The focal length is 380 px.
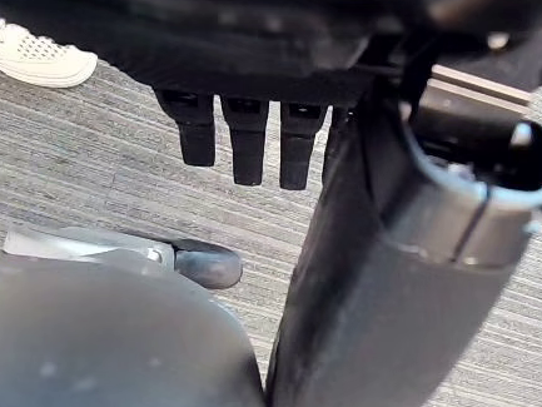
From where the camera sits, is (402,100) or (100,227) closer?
(402,100)

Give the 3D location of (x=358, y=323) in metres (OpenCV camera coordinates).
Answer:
(0.014, 0.019, 0.060)

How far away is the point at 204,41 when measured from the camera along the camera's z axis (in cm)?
5.6

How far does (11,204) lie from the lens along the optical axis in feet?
1.925

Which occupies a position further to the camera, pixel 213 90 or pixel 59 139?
pixel 59 139

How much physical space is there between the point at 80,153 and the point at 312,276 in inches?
23.91

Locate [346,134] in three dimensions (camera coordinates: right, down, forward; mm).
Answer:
(13, -11, 62)

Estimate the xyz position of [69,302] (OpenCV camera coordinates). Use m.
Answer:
(-0.038, 0.019, 0.078)

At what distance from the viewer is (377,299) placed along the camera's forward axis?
5.6 cm

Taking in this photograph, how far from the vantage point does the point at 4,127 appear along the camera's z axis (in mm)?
593

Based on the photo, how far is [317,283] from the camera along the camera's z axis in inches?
2.59

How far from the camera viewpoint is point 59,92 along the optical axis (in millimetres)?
602

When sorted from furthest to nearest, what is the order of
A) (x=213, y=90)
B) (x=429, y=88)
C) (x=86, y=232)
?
(x=86, y=232)
(x=213, y=90)
(x=429, y=88)

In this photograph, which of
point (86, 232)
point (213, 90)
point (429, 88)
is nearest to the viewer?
point (429, 88)

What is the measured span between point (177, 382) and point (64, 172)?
601mm

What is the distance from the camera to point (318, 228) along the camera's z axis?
0.069m

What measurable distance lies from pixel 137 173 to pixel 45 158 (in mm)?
124

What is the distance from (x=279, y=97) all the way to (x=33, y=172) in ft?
1.993

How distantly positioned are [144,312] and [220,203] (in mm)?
521

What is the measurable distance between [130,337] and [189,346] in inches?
0.55

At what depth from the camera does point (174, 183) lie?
0.606 meters

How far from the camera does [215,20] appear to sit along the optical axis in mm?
52
